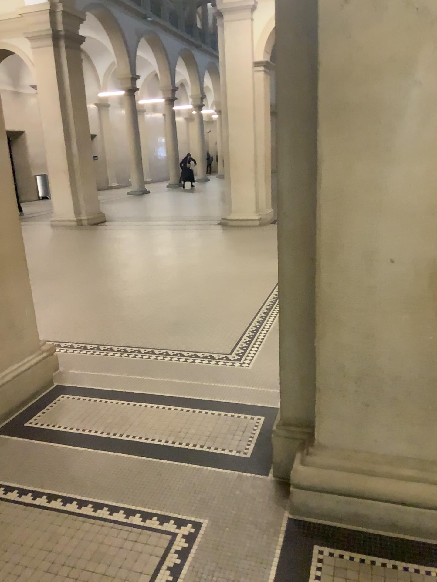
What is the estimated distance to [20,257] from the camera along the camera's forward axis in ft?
9.93

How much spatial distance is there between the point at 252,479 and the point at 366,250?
1.22 meters

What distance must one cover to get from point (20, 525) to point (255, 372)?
5.86 feet

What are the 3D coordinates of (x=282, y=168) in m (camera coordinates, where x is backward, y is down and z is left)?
(-2.01, -0.49, -0.27)

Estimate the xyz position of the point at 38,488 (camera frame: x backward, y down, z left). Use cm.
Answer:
(-227, 96, 84)

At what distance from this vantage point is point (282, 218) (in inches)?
80.6

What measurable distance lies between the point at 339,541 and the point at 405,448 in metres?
0.45

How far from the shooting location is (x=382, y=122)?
1.63m

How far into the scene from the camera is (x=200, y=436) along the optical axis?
265cm

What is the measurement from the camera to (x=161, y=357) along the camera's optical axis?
12.1 ft

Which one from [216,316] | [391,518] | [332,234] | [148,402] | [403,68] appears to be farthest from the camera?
[216,316]

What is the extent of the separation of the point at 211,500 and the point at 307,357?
77cm

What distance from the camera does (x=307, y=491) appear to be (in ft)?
6.63

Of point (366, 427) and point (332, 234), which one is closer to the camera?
point (332, 234)

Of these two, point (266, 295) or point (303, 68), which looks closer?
point (303, 68)

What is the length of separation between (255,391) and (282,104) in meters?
1.84

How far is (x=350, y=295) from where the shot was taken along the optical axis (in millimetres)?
1829

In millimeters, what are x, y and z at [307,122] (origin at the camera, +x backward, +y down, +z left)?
(-1868, -630, -349)

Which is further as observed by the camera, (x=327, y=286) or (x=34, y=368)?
(x=34, y=368)

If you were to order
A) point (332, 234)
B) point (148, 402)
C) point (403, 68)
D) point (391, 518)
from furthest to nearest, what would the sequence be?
1. point (148, 402)
2. point (391, 518)
3. point (332, 234)
4. point (403, 68)

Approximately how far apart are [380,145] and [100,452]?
2009mm

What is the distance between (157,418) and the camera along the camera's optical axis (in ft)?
9.36

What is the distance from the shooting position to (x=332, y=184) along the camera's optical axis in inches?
68.1
